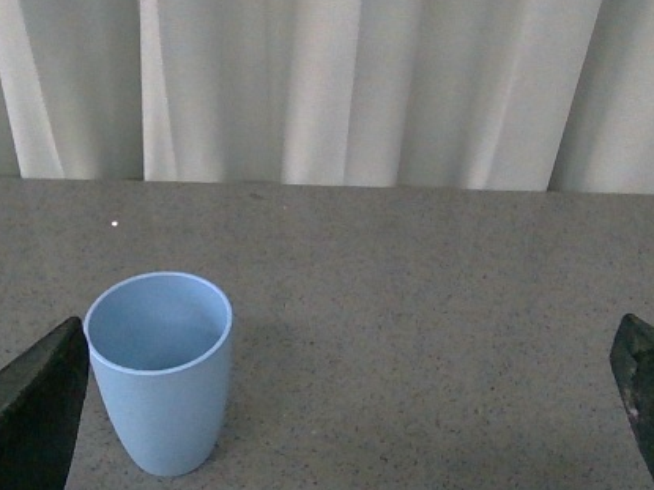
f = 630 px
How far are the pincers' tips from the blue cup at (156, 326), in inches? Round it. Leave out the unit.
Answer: 12
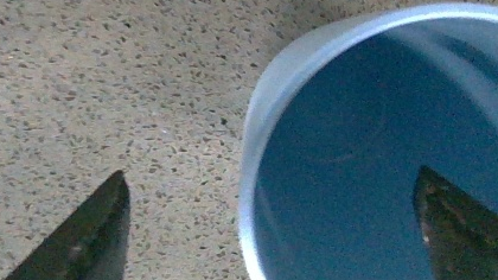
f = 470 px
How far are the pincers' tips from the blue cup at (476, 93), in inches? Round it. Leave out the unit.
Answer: 3
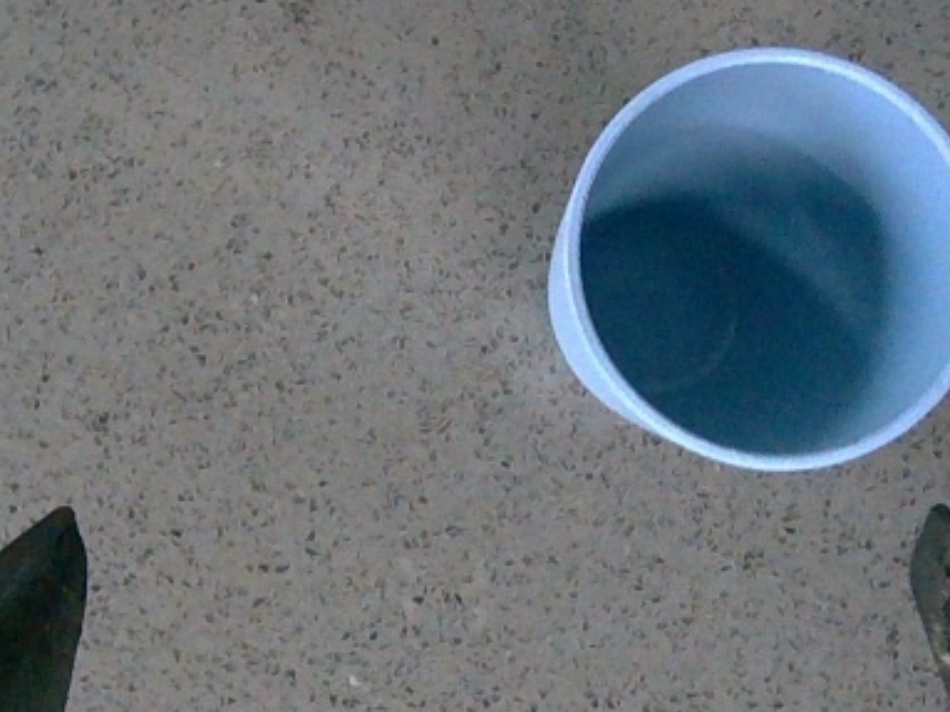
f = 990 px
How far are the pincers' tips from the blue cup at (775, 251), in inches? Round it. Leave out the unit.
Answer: 7
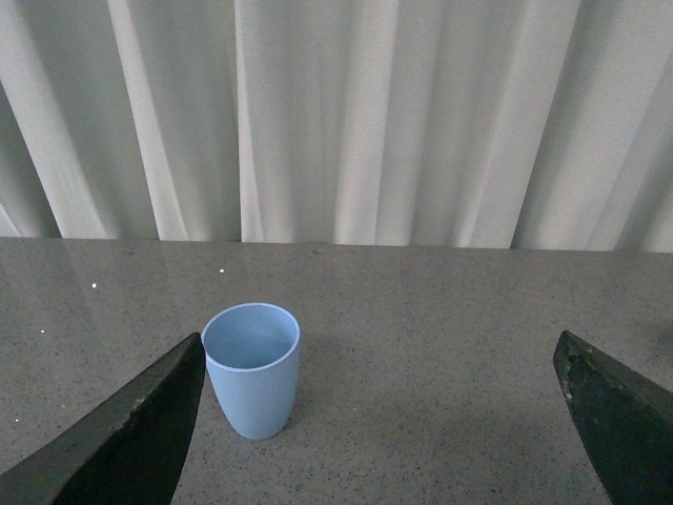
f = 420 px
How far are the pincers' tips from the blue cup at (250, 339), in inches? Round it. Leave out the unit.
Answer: 12
